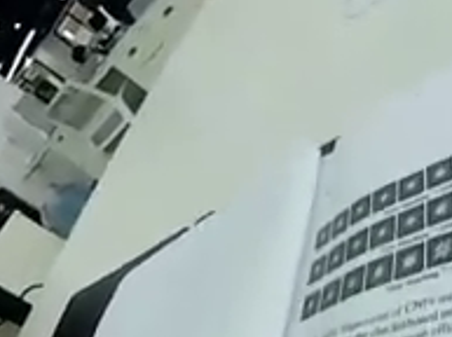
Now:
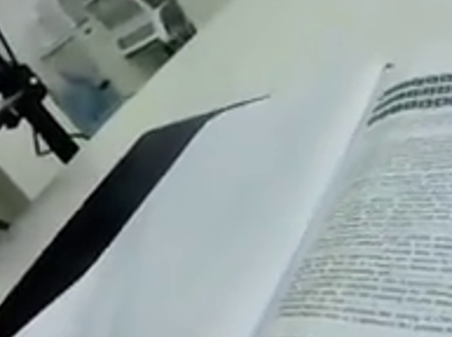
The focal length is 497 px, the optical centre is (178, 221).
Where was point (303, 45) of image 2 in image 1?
[226, 127]
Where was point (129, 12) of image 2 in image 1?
[92, 107]
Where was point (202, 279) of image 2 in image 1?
out of view
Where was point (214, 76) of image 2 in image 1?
[137, 205]
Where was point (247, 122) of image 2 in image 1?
[162, 287]
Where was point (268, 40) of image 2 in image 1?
[190, 127]
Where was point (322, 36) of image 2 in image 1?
[246, 105]
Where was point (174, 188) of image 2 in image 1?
out of view
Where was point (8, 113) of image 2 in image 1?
out of view
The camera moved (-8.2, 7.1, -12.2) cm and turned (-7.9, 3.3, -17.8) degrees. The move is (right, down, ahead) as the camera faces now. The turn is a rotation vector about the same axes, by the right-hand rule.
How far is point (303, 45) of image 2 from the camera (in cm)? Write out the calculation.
Match in image 1: (226, 127)
Lens distortion: too large to triangulate
Estimated depth: about 45.5 cm
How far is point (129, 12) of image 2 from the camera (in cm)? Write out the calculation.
Match in image 1: (92, 107)
Lens distortion: too large to triangulate
Estimated depth: about 313.6 cm
